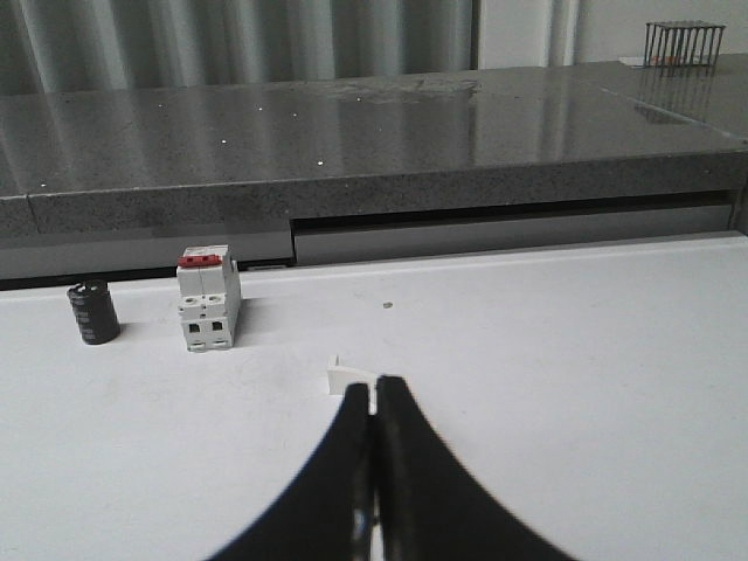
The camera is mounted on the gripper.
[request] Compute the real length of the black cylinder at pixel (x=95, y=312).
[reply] 52 millimetres
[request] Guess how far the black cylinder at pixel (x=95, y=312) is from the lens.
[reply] 468 millimetres
